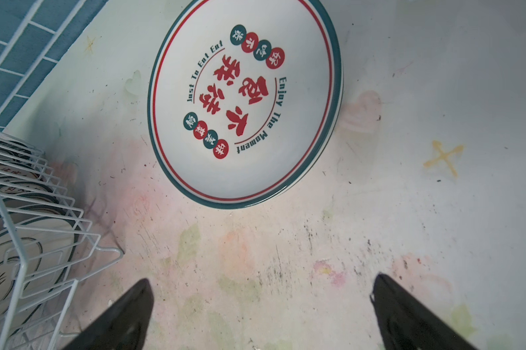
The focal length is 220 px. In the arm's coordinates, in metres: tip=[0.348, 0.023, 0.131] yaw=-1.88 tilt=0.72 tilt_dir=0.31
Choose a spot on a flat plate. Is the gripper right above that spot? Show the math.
Flat plate: pixel (247, 89)
Going straight down, the gripper lands at: (317, 233)
Offset right in the picture ≈ -0.058 m
Offset up in the picture ≈ 0.125 m
Picture right, in the arm's axes = (cos(yaw), sin(yaw)) = (cos(-1.88), sin(-1.88)) = (-0.304, -0.953)
Picture up, in the arm's axes = (-sin(yaw), cos(yaw)) = (0.953, -0.304)
Move = offset right · picture right + offset up · picture up = -0.058 · (-0.304, -0.953) + 0.125 · (0.953, -0.304) = (0.137, 0.017) m
New position = tip + move = (0.348, 0.023) + (0.137, 0.017) = (0.485, 0.040) m
Distance to move = √(0.137² + 0.017²) = 0.138 m
Lined up (within 0.02 m)? 0.138 ≥ 0.02, so no
